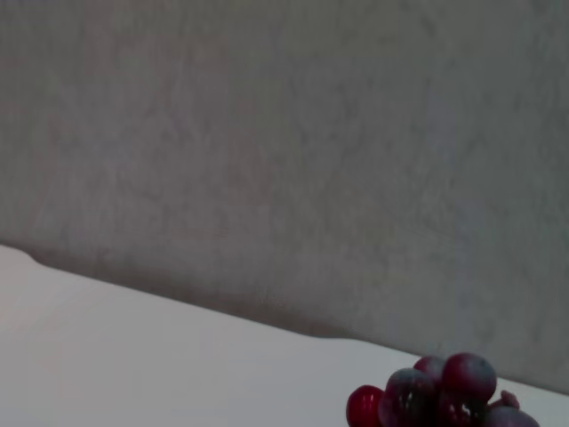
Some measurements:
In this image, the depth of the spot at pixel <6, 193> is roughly 64.1 cm.
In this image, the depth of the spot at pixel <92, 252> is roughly 62.3 cm.
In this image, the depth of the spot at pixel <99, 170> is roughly 60.1 cm.
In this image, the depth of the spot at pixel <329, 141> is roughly 53.3 cm.
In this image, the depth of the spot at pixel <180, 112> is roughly 56.6 cm.
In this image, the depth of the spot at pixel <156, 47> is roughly 55.9 cm.
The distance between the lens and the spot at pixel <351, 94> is 51.8 cm.
